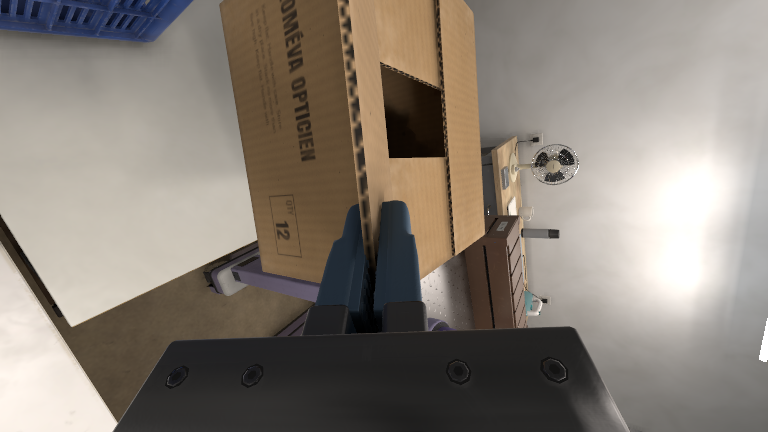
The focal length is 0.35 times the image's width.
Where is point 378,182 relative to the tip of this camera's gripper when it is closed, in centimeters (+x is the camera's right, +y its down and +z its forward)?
(-0.2, -2.2, -1.3)

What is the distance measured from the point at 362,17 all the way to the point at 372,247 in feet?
0.288

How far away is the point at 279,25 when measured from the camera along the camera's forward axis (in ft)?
0.706

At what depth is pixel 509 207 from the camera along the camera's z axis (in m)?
1.924

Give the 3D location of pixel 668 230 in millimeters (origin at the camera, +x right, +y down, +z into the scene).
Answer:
(1888, 96, 1907)

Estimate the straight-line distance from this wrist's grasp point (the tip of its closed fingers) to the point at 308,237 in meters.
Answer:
0.123

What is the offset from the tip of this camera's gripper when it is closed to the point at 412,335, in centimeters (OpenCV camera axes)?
(0.7, 1.8, -6.7)

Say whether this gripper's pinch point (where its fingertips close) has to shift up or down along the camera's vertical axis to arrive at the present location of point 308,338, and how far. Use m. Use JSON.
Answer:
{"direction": "down", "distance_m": 0.020}

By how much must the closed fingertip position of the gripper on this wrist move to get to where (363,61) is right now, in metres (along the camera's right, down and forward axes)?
(-0.007, -0.064, -0.028)

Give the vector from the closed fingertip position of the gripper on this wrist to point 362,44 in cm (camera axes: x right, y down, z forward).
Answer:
(-0.8, -7.1, -2.7)

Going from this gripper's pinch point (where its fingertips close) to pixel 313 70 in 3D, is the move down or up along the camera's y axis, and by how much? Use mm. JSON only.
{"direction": "up", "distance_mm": 111}

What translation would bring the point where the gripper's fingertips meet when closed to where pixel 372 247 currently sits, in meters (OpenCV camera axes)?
(-0.004, 0.002, -0.036)

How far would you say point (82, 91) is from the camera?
1.289 ft

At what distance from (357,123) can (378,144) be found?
4.0 cm

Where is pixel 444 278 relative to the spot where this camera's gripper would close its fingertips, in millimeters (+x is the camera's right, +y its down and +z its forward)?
(185, 182, 746)

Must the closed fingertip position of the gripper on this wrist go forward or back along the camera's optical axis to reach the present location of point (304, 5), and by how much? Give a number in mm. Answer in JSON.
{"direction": "forward", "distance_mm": 66}

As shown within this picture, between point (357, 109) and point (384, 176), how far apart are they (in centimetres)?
5.6

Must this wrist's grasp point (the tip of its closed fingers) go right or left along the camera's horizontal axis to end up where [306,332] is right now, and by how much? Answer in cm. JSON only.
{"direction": "left", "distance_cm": 2.0}

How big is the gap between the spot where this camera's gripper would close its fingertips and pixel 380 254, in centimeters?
3.6

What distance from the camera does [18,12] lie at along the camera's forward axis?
1.121 ft
